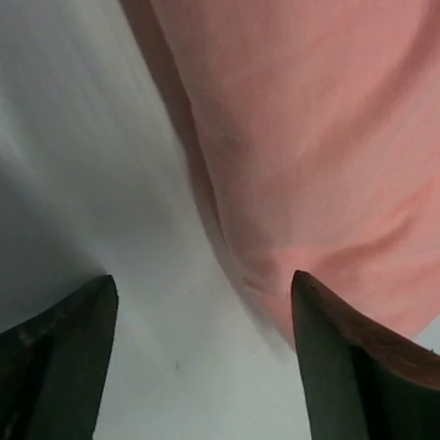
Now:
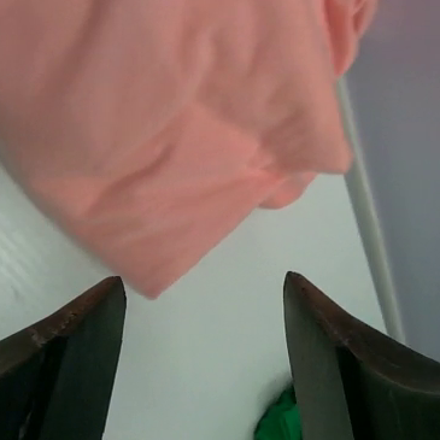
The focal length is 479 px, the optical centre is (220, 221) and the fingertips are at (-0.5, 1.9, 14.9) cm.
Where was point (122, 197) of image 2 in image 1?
[342, 273]
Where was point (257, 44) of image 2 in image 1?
out of view
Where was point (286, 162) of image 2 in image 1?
out of view
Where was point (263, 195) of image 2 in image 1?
out of view
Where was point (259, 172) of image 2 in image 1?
out of view
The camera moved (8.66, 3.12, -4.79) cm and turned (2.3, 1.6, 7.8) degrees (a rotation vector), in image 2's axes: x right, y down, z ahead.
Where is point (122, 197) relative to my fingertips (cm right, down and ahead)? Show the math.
In image 1: (342, 273)
Lens distortion: small
Corrected for the turn = (342, 273) rotated by (-2.3, -1.6, -7.8) degrees = (336, 276)
Shift in x = 336 - 122 = 214 px
Pixels from centre = 336 - 220 = 116 px
Depth = (focal length * move right - pixels from centre * move ahead) / shift = (479 * 8.66 - 116 * (-4.79)) / 214 = (4148.14 - (-555.64)) / 214 = 4703.78 / 214 = 22.0 cm
Right of the camera = (x - centre x) * depth / focal length = (122 - 220) * 22.0 / 479 = -4.5 cm
Down from the camera = (y - centre y) * depth / focal length = (197 - 221) * 22.0 / 479 = -1.1 cm
Offset = (right, down, depth) - fingertips = (-4.5, -1.1, 22.0) - (-0.5, 1.9, 14.9) = (-4.0, -3.0, 7.1) cm
If I closed now, would that point be between the fingertips? no
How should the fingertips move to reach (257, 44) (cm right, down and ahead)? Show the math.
In image 1: out of view, so can't triangulate
Depth by eye ~ 20.6 cm
Right of the camera = (x - centre x) * depth / focal length = (257 - 220) * 20.6 / 479 = 1.6 cm
Down from the camera = (y - centre y) * depth / focal length = (44 - 221) * 20.6 / 479 = -7.6 cm
Offset = (right, down, depth) - fingertips = (1.6, -7.6, 20.6) - (-0.5, 1.9, 14.9) = (2.1, -9.5, 5.7) cm
If I closed now, would that point be between the fingertips? no
